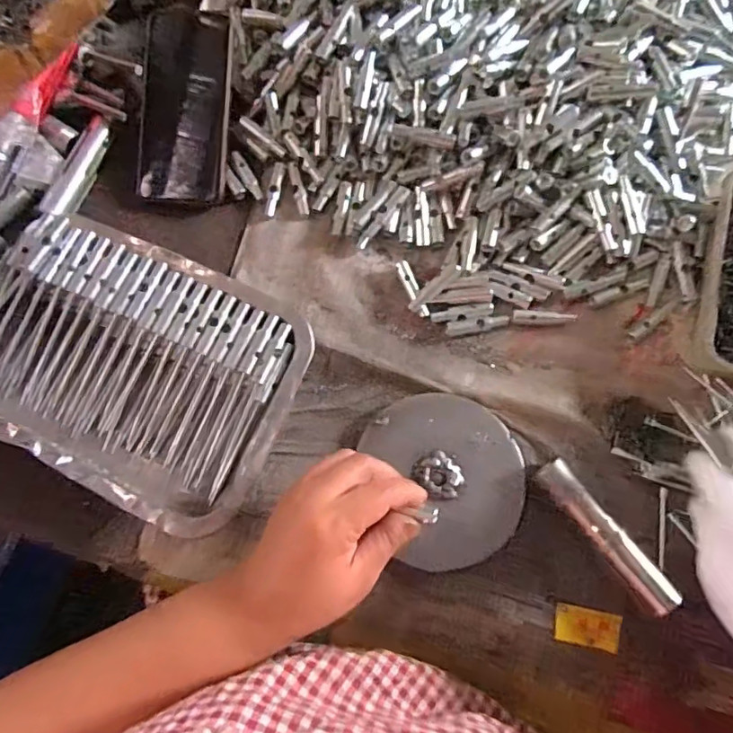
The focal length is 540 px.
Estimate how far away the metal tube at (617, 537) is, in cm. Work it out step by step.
Edge pixels: (544, 465), (673, 610)
Actual span ≈ 14.0 cm
Apparent span = √((673 − 544)² + (610 − 465)²) = 194 px
Depth = focal length × actual span ÷ apparent span = 540 × 14.0 ÷ 194 = 39.0 cm
